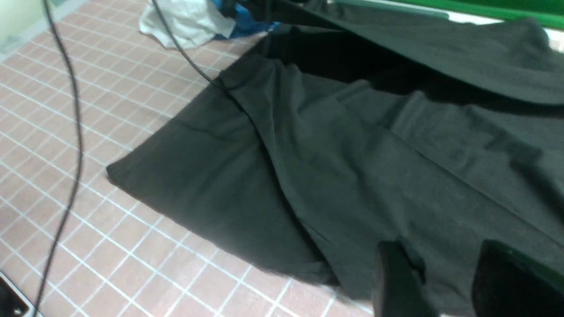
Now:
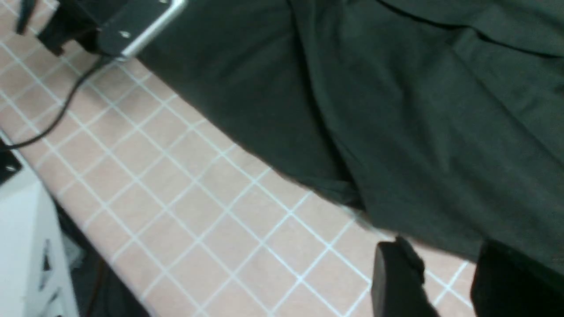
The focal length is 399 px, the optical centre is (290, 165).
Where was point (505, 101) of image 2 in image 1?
[444, 165]
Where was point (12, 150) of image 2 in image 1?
[19, 295]
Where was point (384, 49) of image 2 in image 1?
[334, 142]
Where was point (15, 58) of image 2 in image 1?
[19, 213]
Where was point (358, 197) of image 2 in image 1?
[332, 273]
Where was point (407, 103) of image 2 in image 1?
[361, 183]
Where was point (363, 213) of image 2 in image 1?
[341, 289]
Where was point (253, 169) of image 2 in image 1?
[237, 269]
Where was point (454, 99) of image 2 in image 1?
[400, 172]
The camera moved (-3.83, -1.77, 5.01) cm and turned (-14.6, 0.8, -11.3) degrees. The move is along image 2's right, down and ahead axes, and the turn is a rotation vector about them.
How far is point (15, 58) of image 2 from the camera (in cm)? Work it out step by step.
Match in image 1: (19, 213)
Lens distortion: small
Without the rotation = (19, 213) rotated by (14.6, -0.8, 11.3) degrees = (11, 55)
Shift in x = 11 - 15 = -4 px, too small to triangulate
Depth by eye: about 50.4 cm
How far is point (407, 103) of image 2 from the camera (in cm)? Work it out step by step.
Match in image 1: (361, 183)
Lens distortion: small
Without the rotation = (361, 183) rotated by (14.6, -0.8, 11.3) degrees = (362, 94)
Shift in x = 362 - 407 = -45 px
Pixels from centre = 362 - 290 = 72 px
Depth = (focal length * move right - pixels from centre * move ahead) / shift = (399 * (-3.83) - 72 * 5.01) / (-45) = (-1528.17 - 360.72) / (-45) = -1888.89 / (-45) = 42.0 cm
